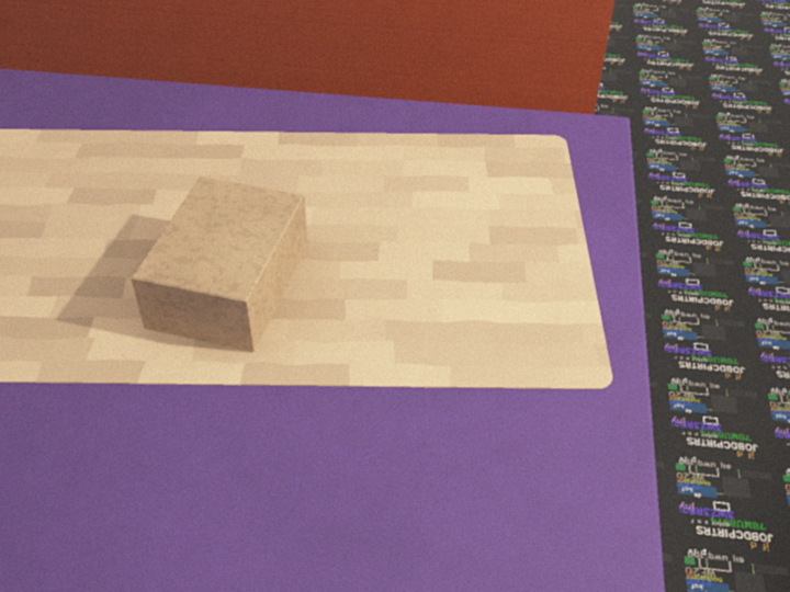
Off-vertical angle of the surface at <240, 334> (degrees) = 0
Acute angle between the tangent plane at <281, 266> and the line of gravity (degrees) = 0
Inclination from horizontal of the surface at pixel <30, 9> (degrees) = 90
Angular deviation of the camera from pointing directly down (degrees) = 45
